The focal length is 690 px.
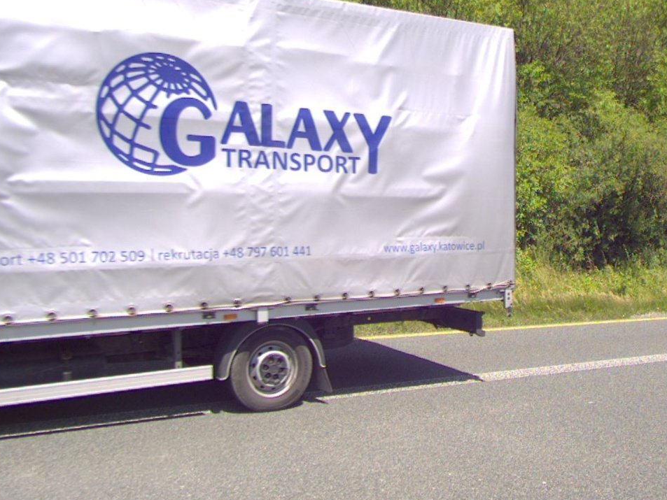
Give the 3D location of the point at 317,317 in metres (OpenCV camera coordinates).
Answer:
(-0.12, 0.54, 5.78)

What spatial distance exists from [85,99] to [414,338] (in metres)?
3.28

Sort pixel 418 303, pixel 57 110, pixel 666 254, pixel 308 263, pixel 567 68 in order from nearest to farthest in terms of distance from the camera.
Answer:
pixel 57 110, pixel 308 263, pixel 418 303, pixel 567 68, pixel 666 254

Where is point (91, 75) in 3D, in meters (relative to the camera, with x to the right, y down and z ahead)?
(-1.59, -1.11, 4.69)

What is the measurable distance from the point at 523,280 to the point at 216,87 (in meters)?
3.32

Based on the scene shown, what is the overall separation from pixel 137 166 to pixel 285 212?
116 cm

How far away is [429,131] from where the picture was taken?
5.95m

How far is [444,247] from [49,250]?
3.16 metres

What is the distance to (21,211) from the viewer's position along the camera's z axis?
189 inches

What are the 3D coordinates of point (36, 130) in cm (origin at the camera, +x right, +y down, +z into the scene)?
(-202, -79, 491)

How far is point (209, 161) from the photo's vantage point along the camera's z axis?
511 cm

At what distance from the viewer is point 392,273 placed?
229 inches

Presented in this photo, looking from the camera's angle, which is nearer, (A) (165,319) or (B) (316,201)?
(A) (165,319)

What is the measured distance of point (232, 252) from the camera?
206 inches

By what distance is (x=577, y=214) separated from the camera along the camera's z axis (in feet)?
22.0

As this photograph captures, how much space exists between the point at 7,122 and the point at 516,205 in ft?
13.9

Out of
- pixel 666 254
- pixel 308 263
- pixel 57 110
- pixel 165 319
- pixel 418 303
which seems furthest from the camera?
pixel 666 254

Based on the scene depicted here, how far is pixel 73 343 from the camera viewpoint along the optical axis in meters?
5.29

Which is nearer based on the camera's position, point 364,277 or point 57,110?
point 57,110

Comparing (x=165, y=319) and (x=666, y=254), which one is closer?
(x=165, y=319)

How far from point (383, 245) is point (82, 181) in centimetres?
237

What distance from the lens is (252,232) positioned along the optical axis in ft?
17.4

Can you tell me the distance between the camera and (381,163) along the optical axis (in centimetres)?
576
